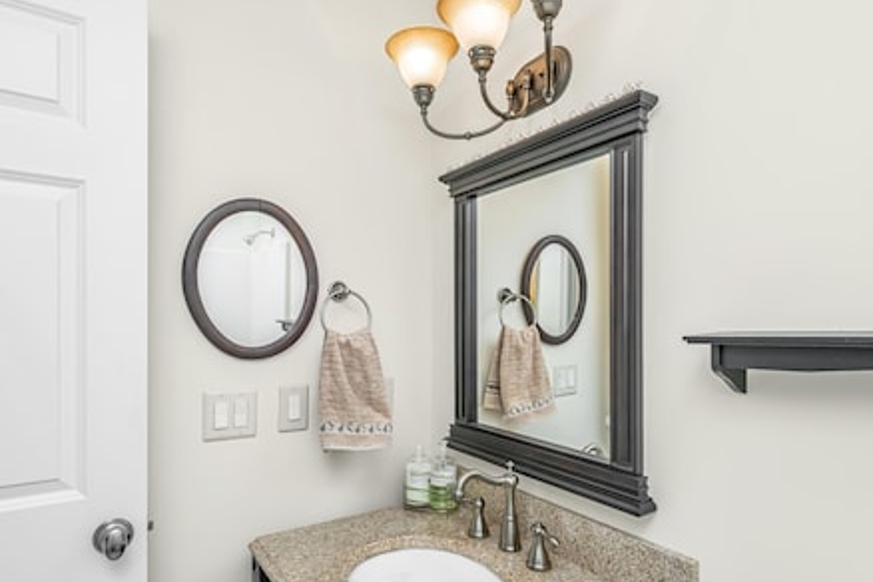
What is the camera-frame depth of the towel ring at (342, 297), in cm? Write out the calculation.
Opposite edges: (320, 313), (372, 313)
Actual span across the view ≈ 14.9 cm
Span in pixels = 372 − 320 = 52 px
Focal length ≈ 540 px
Depth = focal length × actual span ÷ span in pixels = 540 × 14.9 ÷ 52 = 154.7 cm
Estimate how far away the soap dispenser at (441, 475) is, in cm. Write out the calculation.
Opposite edges: (443, 439), (443, 512)
Actual span across the view ≈ 21.4 cm
Span in pixels = 512 − 439 = 73 px
Depth = focal length × actual span ÷ span in pixels = 540 × 21.4 ÷ 73 = 158.3 cm
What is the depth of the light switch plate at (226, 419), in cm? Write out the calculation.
Opposite edges: (202, 417), (257, 417)
Actual span across the view ≈ 14.1 cm
Span in pixels = 257 − 202 = 55 px
Depth = focal length × actual span ÷ span in pixels = 540 × 14.1 ÷ 55 = 138.4 cm
